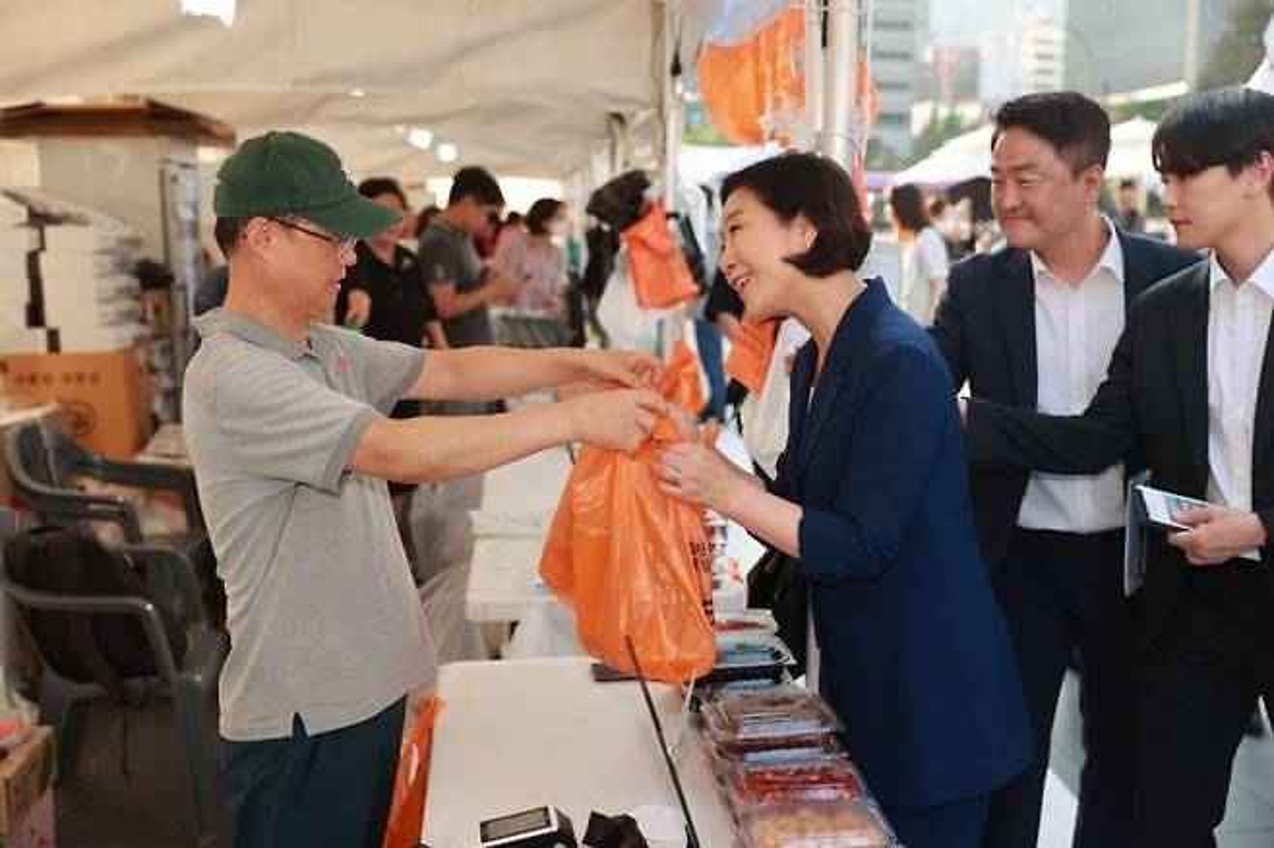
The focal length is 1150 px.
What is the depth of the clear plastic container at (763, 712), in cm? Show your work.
Edge pixels: (703, 722), (834, 713)
True size ≈ 19.2 cm
Apparent size = sqrt((834 - 703)^2 + (722 - 713)^2) = 131 px
Distance = focal length * true size / apparent size = 1150 * 19.2 / 131 = 168.5 cm
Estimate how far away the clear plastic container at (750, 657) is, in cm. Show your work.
Edge pixels: (704, 677), (794, 675)
True size ≈ 14.8 cm
Apparent size = sqrt((794 - 704)^2 + (677 - 675)^2) = 90 px
Distance = focal length * true size / apparent size = 1150 * 14.8 / 90 = 189.1 cm
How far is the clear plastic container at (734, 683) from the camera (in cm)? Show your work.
Edge pixels: (689, 707), (791, 674)
True size ≈ 17.1 cm
Apparent size = sqrt((791 - 689)^2 + (707 - 674)^2) = 107 px
Distance = focal length * true size / apparent size = 1150 * 17.1 / 107 = 183.8 cm
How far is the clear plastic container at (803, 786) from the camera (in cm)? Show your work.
Edge pixels: (724, 787), (857, 774)
True size ≈ 17.8 cm
Apparent size = sqrt((857 - 724)^2 + (787 - 774)^2) = 134 px
Distance = focal length * true size / apparent size = 1150 * 17.8 / 134 = 152.8 cm
